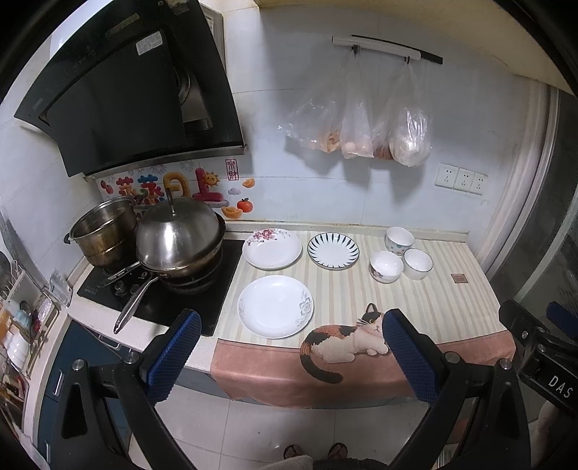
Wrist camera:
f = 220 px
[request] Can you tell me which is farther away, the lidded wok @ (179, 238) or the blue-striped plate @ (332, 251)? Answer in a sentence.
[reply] It's the blue-striped plate.
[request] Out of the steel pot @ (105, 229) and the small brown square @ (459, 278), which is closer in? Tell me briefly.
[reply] The steel pot, I think.
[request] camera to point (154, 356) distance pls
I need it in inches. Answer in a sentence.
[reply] The depth is 2.9 in.
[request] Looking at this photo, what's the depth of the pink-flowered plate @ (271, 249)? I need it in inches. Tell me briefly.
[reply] Approximately 31.6 in.
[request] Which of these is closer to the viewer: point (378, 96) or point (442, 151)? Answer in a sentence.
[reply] I'd say point (378, 96).
